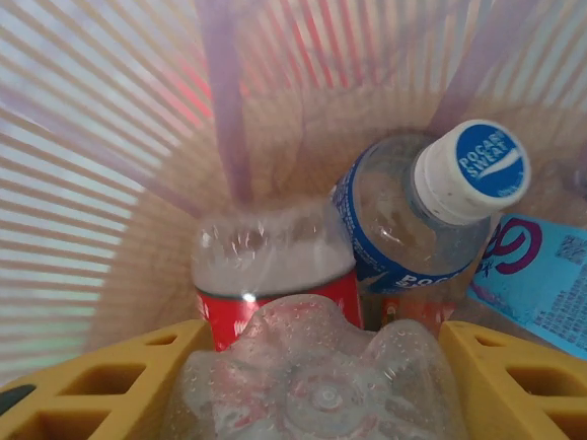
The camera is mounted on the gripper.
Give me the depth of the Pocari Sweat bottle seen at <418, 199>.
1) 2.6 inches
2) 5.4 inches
2) 5.4 inches

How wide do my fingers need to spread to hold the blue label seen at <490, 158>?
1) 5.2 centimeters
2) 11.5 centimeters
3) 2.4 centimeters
3) 2.4 centimeters

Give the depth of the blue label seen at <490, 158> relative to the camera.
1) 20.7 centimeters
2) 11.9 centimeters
2) 11.9 centimeters

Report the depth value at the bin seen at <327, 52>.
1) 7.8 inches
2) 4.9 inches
2) 4.9 inches

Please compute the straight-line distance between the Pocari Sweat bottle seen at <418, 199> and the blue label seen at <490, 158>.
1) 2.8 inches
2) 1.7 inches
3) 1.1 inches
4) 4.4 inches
3) 1.1 inches

